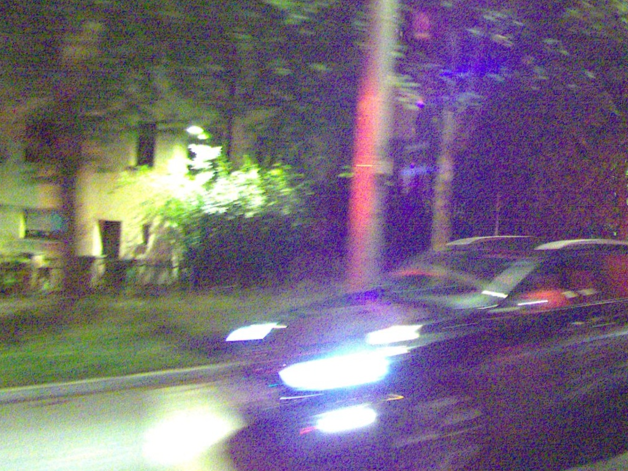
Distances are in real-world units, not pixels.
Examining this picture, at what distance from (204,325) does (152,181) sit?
389 inches

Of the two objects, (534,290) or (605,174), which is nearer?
(534,290)

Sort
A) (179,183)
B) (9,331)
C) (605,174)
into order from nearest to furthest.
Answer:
(9,331) < (605,174) < (179,183)

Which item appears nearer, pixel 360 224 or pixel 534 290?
pixel 534 290

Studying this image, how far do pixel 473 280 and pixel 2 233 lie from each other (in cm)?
1789

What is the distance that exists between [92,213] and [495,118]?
11384mm

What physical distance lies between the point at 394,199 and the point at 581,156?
495 cm

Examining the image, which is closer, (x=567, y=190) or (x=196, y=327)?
(x=196, y=327)

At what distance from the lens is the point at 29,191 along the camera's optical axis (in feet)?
62.0

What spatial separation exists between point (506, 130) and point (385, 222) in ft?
14.1

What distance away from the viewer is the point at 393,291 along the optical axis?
4.29 meters

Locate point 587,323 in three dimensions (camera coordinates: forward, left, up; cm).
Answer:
(417, -199, -62)

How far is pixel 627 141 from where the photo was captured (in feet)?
43.5

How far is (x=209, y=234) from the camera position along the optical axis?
52.3 feet

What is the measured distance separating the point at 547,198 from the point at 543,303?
1121 cm

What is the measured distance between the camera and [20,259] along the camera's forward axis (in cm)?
1611

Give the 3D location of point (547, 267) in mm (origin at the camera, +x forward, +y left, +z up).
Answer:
(4592, -1857, -247)

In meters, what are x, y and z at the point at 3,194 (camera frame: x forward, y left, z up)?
(19.51, 9.10, 1.18)

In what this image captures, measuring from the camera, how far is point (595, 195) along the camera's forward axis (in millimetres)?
17554

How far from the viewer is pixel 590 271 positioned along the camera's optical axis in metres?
4.31

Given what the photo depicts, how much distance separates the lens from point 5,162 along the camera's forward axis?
19308 millimetres

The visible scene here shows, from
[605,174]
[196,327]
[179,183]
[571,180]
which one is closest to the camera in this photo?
[196,327]

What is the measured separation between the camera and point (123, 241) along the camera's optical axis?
17396 mm
